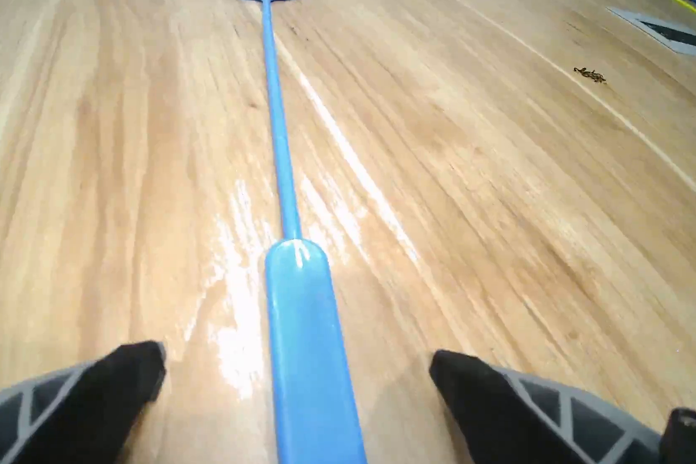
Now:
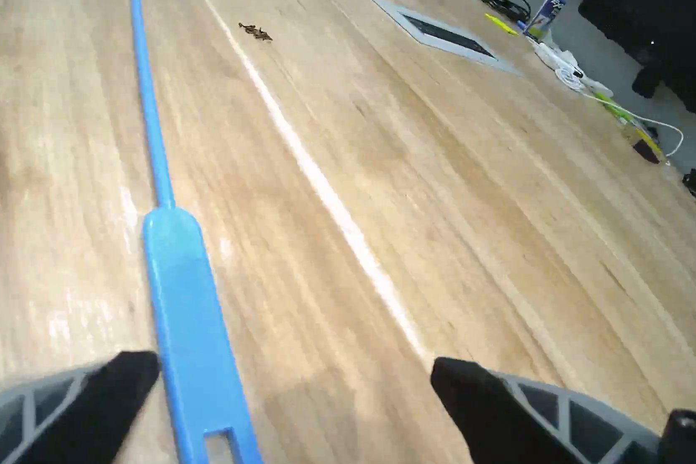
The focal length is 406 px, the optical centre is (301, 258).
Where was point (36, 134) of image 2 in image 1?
[548, 218]
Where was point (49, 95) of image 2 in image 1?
[521, 173]
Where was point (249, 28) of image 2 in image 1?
[579, 69]
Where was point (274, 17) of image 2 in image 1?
[579, 52]
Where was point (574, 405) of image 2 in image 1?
on the gripper
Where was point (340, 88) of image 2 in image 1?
[678, 122]
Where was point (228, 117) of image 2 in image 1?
[646, 173]
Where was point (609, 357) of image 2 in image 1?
out of view
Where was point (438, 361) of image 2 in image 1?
on the gripper
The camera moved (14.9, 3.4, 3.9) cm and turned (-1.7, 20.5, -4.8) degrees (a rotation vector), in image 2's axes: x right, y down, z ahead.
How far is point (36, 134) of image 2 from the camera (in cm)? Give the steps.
In image 1: (548, 218)
Lens distortion: too large to triangulate
Depth by eye ≈ 15.3 cm
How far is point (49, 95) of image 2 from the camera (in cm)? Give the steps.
In image 1: (521, 173)
Lens distortion: too large to triangulate
Depth by eye ≈ 16.9 cm
